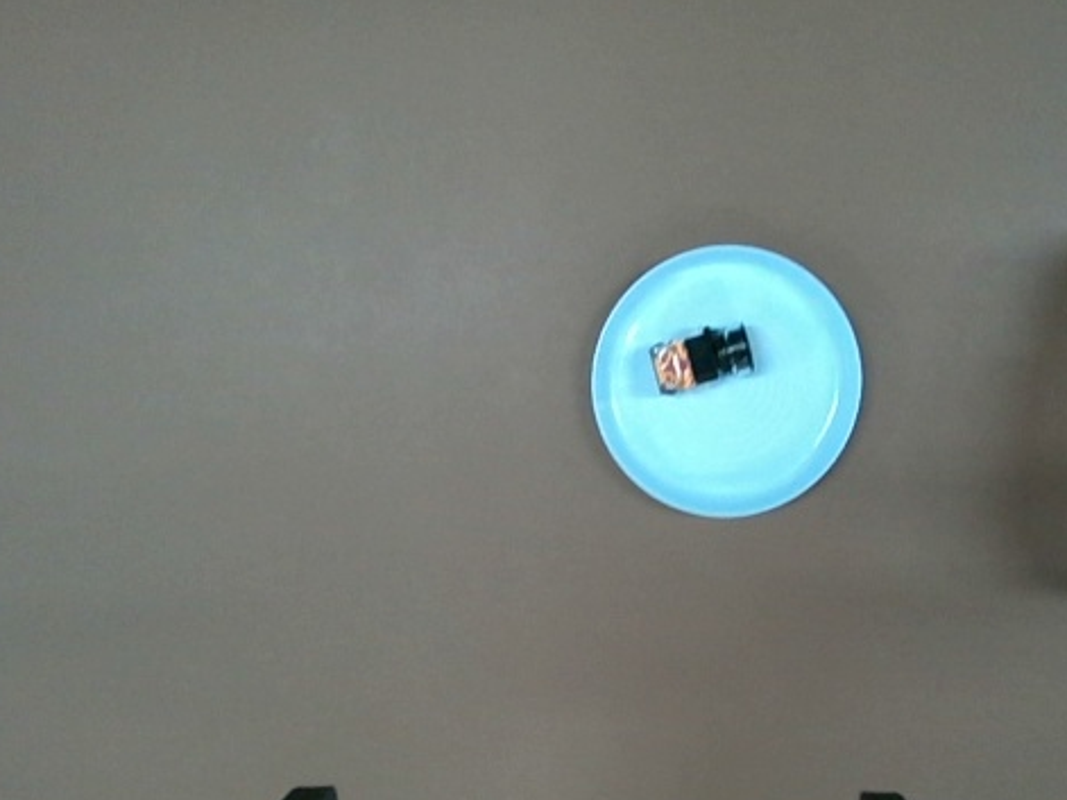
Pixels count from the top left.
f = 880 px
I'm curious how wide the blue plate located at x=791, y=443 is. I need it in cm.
18.8 centimeters
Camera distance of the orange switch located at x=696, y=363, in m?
0.590 meters
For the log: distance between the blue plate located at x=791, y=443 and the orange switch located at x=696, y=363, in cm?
9.0 centimeters
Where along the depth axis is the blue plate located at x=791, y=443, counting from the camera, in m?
0.620 meters
